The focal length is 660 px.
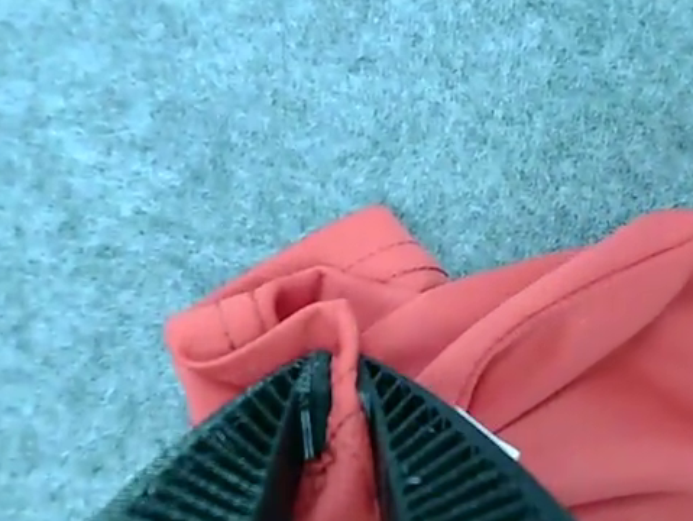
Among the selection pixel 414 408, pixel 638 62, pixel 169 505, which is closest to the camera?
pixel 169 505

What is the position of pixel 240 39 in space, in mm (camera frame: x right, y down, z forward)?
(-23, -48, 143)

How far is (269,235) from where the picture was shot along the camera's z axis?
0.142 metres

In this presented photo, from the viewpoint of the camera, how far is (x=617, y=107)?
0.512 ft

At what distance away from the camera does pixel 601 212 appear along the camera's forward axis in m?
0.154

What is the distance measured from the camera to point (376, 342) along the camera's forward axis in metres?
0.132

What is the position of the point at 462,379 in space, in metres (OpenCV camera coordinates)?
(0.023, 0.024, 0.131)

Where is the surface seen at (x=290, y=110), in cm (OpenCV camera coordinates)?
(-1.2, -3.3, 14.4)

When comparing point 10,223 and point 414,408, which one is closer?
point 414,408

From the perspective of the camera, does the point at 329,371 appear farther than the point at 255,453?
Yes

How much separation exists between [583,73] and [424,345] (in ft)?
0.252

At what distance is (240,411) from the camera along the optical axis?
10.9 cm

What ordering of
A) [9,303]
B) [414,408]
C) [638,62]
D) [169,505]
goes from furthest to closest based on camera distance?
[638,62], [9,303], [414,408], [169,505]

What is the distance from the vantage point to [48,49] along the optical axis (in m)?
0.138

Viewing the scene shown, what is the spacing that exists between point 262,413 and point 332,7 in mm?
90

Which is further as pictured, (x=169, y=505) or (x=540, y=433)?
(x=540, y=433)

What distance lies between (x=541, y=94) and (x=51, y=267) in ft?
0.375

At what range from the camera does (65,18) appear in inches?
5.45

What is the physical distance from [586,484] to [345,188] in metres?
0.081

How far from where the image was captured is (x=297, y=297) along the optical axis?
132 millimetres

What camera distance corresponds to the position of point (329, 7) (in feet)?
0.482

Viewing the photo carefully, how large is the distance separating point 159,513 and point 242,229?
6.8 centimetres
